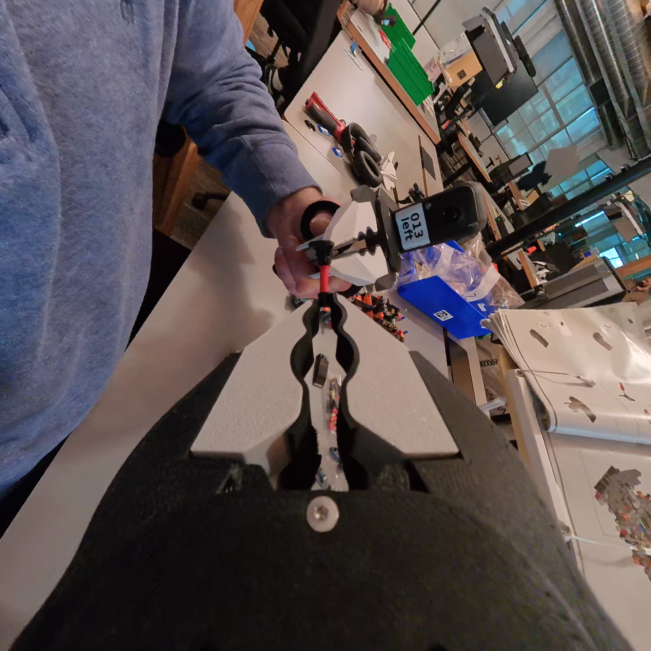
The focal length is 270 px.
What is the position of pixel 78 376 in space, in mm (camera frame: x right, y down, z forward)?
(-172, 36, 190)

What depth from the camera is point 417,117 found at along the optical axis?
156.6cm

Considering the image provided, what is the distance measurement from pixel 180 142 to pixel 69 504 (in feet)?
1.41

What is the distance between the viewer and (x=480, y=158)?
418.7 cm

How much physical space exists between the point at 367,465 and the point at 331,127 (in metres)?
0.87

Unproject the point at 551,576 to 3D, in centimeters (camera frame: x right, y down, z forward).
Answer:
(3.8, 4.2, 4.5)

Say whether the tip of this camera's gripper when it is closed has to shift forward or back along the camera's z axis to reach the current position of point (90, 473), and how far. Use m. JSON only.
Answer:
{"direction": "forward", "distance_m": 0.061}

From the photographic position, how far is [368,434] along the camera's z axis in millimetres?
68

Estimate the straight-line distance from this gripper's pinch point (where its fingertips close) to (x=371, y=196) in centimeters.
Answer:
13.5

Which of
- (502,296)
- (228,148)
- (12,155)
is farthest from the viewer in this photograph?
(502,296)

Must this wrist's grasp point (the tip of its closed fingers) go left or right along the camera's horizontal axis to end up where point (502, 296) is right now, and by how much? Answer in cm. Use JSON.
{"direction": "right", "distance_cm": 41.1}

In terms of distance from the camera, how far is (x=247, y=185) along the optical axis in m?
0.32

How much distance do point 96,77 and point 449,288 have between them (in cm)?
58.9

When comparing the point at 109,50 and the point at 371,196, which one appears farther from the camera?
the point at 371,196

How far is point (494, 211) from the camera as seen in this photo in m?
2.69

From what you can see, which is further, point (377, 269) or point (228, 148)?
point (228, 148)

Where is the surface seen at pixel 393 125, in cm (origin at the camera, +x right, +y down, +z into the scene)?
(30.8, -90.2, 123.1)

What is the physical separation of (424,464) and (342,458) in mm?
330

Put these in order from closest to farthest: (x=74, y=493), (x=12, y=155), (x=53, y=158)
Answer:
(x=12, y=155), (x=53, y=158), (x=74, y=493)

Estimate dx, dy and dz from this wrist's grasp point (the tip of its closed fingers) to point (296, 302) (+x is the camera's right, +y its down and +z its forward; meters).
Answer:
(-0.044, -0.019, 0.253)

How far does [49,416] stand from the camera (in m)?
0.18

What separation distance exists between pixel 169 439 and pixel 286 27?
7.790ft

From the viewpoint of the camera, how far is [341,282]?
23.1 centimetres

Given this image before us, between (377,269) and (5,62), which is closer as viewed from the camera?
(5,62)

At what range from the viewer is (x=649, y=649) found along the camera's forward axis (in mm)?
259

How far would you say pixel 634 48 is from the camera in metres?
4.35

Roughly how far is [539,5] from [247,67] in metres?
7.72
